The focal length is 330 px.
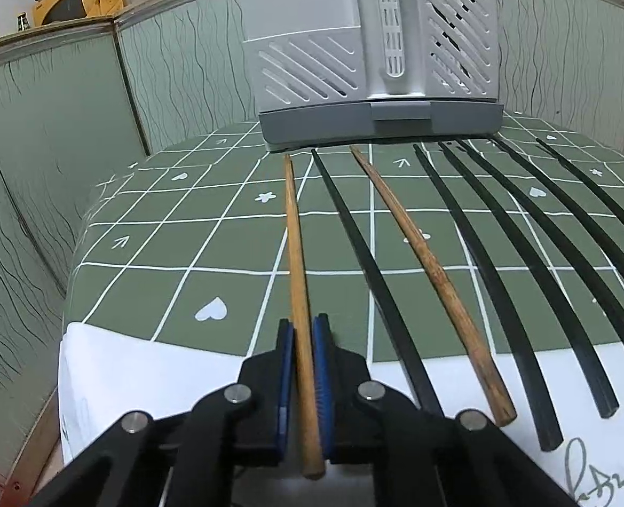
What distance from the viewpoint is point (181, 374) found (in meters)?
0.116

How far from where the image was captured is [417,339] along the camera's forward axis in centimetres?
11.9

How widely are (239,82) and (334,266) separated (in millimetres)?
676

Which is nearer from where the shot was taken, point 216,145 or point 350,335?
point 350,335

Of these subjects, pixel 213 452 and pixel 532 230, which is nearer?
pixel 213 452

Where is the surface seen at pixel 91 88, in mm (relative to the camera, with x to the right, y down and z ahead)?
(-527, -398, 584)

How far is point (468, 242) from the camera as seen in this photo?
15.7cm

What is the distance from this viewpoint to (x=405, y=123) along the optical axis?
0.269 meters

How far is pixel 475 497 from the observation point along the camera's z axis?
4.6 cm

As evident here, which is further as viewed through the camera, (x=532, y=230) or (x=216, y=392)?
(x=532, y=230)

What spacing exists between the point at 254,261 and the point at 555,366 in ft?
0.492

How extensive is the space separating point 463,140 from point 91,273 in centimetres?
32.7

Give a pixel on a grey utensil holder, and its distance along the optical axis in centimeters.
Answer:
[374, 53], 24.7 centimeters

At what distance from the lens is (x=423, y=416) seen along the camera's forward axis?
0.068m

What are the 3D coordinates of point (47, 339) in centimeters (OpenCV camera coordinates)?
(-54.5, 18.1, 49.9)

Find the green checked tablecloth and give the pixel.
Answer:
[220, 239]

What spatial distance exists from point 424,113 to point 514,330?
0.212 meters

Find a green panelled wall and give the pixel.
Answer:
[6,175]

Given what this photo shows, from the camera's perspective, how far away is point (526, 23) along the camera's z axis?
0.448 metres

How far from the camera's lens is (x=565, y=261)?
0.447ft
